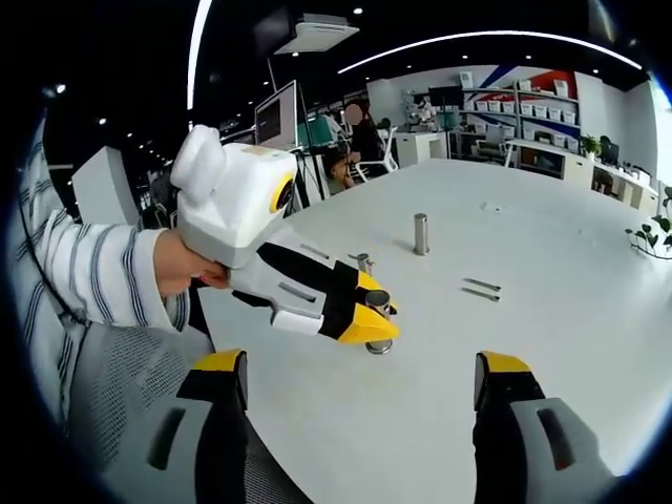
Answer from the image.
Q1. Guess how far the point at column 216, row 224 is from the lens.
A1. around 0.105 m

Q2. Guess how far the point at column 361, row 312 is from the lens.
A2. around 0.156 m

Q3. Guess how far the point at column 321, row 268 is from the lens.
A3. around 0.174 m

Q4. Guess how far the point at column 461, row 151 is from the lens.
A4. around 4.535 m

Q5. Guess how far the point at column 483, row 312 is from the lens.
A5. around 0.219 m

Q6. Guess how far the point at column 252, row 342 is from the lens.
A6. around 0.248 m

